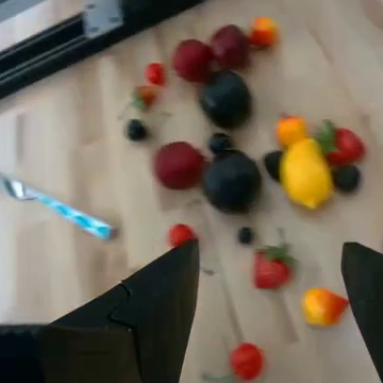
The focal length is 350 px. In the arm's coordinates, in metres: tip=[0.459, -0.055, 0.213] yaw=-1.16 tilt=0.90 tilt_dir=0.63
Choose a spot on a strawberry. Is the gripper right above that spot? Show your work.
Strawberry: at (271, 265)
Spot straight below the gripper: (319, 336)
Error right in the picture ≈ -0.029 m
Error up in the picture ≈ 0.051 m
Picture right, in the arm's axes = (cos(yaw), sin(yaw)) = (cos(-1.16), sin(-1.16)) = (0.399, -0.917)
Picture up, in the arm's axes = (-sin(yaw), cos(yaw)) = (0.917, 0.399)
Move = error right · picture right + error up · picture up = -0.029 · (0.399, -0.917) + 0.051 · (0.917, 0.399) = (0.035, 0.047) m
New position = tip + move = (0.459, -0.055) + (0.035, 0.047) = (0.494, -0.008) m
Distance to move = √(0.035² + 0.047²) = 0.059 m
Lined up (within 0.02 m)? 0.059 ≥ 0.02, so no
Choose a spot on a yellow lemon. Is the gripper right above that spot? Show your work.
Yellow lemon: at (306, 174)
Spot straight below the gripper: (319, 336)
Error right in the picture ≈ 0.007 m, after correcting for the viewing angle (in raw pixels, the point is left of the landing spot)
Error up in the picture ≈ 0.123 m
Picture right, in the arm's axes = (cos(yaw), sin(yaw)) = (cos(-1.16), sin(-1.16)) = (0.399, -0.917)
Picture up, in the arm's axes = (-sin(yaw), cos(yaw)) = (0.917, 0.399)
Move = error right · picture right + error up · picture up = 0.007 · (0.399, -0.917) + 0.123 · (0.917, 0.399) = (0.116, 0.043) m
New position = tip + move = (0.459, -0.055) + (0.116, 0.043) = (0.575, -0.012) m
Distance to move = √(0.116² + 0.043²) = 0.124 m
Lined up (within 0.02 m)? 0.124 ≥ 0.02, so no
